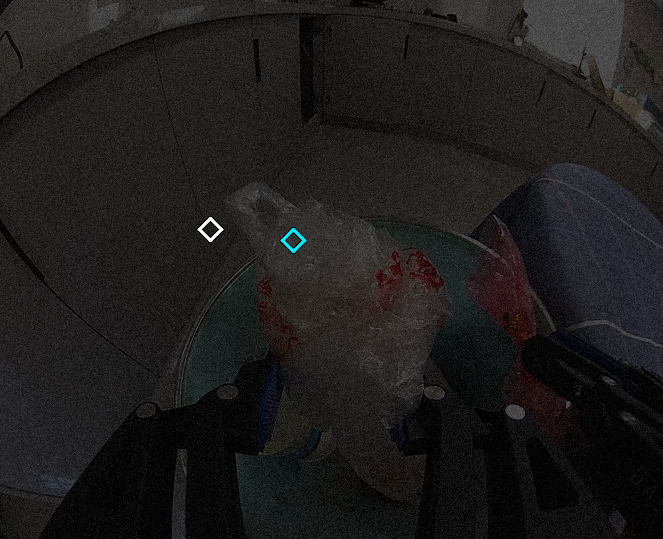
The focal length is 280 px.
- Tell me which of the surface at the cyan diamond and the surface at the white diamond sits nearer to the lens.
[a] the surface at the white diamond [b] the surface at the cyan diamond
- b
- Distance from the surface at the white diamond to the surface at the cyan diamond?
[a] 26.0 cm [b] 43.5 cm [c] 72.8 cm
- c
